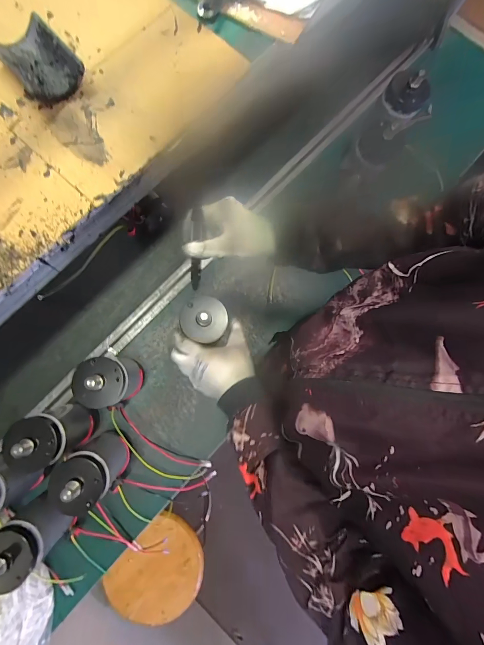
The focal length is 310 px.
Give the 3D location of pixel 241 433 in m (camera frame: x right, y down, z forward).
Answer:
(-0.003, 0.137, 0.402)

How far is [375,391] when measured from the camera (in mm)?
264

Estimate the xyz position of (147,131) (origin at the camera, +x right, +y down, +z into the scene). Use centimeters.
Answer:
(-10.9, -21.8, 33.3)

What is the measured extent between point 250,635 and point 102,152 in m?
1.778

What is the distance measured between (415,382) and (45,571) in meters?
0.725

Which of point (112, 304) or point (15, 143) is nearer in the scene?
point (15, 143)

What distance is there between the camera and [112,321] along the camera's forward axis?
68.8 centimetres

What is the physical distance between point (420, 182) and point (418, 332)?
3.034ft

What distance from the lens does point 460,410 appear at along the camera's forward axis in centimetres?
21.7

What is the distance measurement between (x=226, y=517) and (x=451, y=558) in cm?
148.3

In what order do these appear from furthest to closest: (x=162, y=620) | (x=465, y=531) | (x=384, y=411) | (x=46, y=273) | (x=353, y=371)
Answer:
(x=162, y=620)
(x=46, y=273)
(x=353, y=371)
(x=384, y=411)
(x=465, y=531)

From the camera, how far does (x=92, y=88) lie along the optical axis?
1.098ft

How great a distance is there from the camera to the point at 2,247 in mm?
289

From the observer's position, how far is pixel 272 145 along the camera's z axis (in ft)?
2.770

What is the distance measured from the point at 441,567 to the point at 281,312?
1.870 feet

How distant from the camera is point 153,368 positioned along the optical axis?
0.687 m

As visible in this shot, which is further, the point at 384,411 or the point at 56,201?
the point at 56,201

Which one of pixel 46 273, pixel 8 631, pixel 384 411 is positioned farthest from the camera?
pixel 8 631

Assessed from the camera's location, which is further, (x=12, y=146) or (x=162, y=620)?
(x=162, y=620)

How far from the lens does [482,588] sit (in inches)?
7.23

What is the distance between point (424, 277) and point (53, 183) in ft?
1.221

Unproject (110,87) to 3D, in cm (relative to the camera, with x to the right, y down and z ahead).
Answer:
(-15.4, -27.4, 33.4)

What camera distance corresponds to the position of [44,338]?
730 mm
